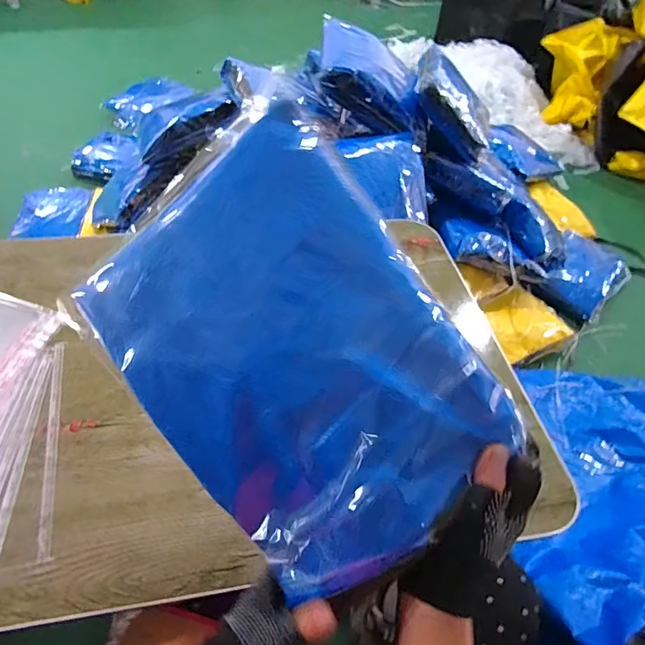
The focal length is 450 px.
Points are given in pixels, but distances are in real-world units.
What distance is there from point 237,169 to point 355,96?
0.920 m

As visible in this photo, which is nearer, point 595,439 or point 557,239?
point 595,439

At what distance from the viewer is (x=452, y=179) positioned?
1.291 m

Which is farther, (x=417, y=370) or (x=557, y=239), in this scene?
(x=557, y=239)

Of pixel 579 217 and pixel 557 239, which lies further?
pixel 579 217

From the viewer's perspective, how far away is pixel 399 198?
1096 millimetres

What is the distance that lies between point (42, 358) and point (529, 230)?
4.045 feet

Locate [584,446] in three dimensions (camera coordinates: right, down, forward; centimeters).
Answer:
(59.1, 28.7, 104.0)

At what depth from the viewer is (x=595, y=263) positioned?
1509 mm

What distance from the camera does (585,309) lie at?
56.84 inches

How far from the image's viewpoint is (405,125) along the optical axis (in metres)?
1.190

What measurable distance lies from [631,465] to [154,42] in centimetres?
256.3

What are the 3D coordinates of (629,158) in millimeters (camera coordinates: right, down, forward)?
(1356, -719, 2125)

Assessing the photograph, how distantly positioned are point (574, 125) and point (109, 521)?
258.7 cm

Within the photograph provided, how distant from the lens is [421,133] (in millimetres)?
1202

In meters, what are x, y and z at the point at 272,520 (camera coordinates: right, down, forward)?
(-0.039, 0.152, 0.332)

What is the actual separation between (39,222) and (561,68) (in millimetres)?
2511

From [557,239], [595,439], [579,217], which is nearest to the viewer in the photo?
[595,439]

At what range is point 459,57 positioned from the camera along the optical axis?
8.314 ft

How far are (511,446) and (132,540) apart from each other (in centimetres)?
40.8

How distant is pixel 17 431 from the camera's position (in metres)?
0.538

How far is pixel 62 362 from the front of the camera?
608 mm

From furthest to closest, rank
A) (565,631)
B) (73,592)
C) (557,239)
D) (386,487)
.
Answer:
(557,239) > (565,631) > (73,592) > (386,487)
